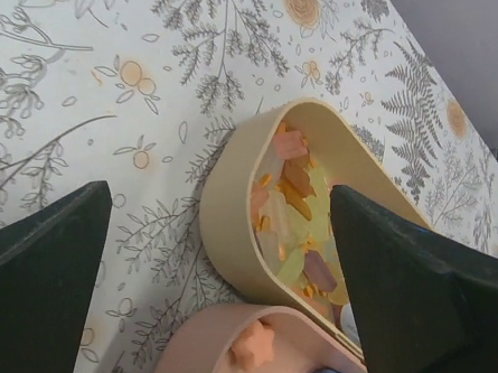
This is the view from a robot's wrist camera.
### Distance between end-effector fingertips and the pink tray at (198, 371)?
It measures 0.066 m.

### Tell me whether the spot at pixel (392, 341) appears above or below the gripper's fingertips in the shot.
In the shot, the spot at pixel (392, 341) is below the gripper's fingertips.

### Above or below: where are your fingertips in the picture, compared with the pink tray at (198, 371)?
The fingertips appear above the pink tray at (198, 371) in the picture.

